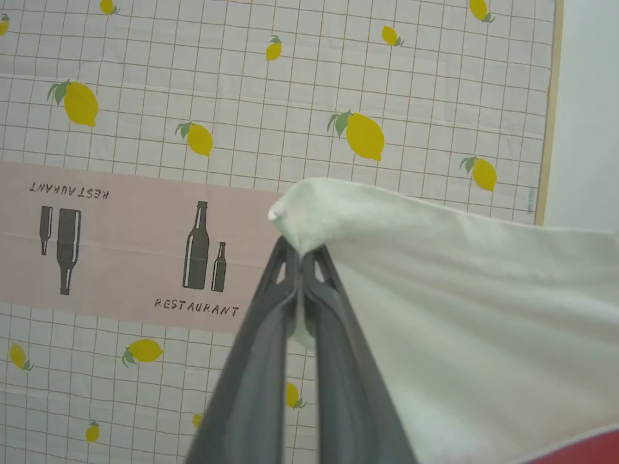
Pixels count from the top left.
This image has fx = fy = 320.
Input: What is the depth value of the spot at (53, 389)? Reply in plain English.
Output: Relative to the camera, the spot at (53, 389) sits at a depth of 435 millimeters.
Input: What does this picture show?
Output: A dark gripper is at a piece of white fabric, over a grid-lined surface printed with lemons and a pink band with bottle drawings.
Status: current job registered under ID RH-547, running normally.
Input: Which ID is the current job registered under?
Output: The current job is registered under RH-547.
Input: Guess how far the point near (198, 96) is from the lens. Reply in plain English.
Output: Seen from the camera, the point near (198, 96) lies at a depth of 430 millimeters.
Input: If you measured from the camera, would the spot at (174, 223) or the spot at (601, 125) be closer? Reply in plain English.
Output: Weighing the spot at (174, 223) against the spot at (601, 125) for camera distance, the nearer is the spot at (174, 223).
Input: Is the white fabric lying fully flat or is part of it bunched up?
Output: Part of it is bunched up at the gripper tips.
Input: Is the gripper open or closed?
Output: The gripper is closed, with its tips together at the fabric.
